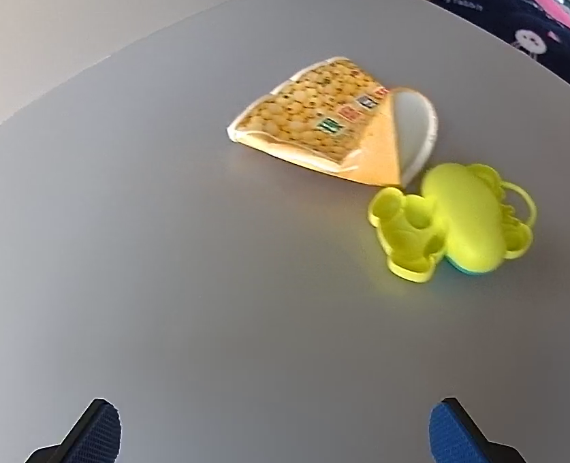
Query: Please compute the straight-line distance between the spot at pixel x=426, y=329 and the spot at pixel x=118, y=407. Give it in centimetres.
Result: 12.7 centimetres
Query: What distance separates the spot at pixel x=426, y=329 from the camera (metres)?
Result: 0.166 metres
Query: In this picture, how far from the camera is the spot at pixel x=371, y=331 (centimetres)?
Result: 16.2 centimetres
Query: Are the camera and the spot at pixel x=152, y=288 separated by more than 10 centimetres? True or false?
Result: true
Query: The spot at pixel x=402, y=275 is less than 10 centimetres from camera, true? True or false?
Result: false
